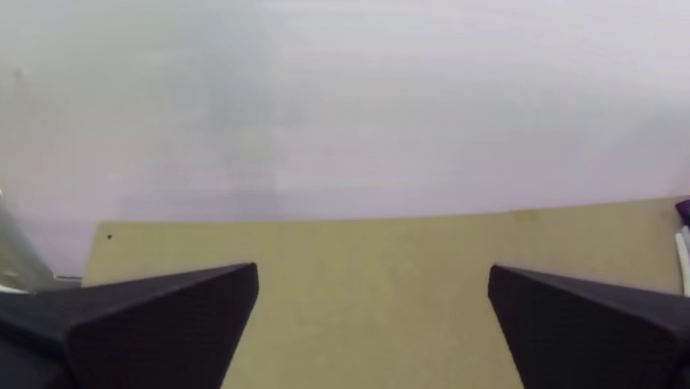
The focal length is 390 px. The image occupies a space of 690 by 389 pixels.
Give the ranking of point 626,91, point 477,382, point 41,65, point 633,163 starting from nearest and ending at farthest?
point 477,382 → point 41,65 → point 626,91 → point 633,163

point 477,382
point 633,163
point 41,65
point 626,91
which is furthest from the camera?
point 633,163

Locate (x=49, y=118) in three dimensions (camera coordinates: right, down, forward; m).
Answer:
(-0.468, -0.112, 0.483)

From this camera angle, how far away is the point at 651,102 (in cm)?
53.7

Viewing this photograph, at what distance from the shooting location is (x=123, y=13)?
1.276 ft

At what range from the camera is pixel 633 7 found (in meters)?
0.411

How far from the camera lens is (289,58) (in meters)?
0.464

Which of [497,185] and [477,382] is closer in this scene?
[477,382]

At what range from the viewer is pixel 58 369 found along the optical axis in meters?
0.040

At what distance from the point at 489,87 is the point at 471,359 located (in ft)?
1.185

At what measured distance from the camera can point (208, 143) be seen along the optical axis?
1.799 feet

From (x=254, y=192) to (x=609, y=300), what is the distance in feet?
1.979

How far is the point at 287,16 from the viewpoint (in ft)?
1.384

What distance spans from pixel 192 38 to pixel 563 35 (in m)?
0.492

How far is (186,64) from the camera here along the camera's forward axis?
1.490 ft

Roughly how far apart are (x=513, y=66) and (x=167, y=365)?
543 mm

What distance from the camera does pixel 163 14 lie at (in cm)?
39.9

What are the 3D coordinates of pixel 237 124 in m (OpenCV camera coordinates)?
(-0.150, -0.096, 0.530)

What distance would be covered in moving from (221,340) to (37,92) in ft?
1.962

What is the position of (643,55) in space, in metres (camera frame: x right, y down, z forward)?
(0.478, -0.220, 0.469)

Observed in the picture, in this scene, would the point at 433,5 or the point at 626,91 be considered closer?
the point at 433,5

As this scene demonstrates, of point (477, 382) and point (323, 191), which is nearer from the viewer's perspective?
point (477, 382)

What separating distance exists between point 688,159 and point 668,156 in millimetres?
88
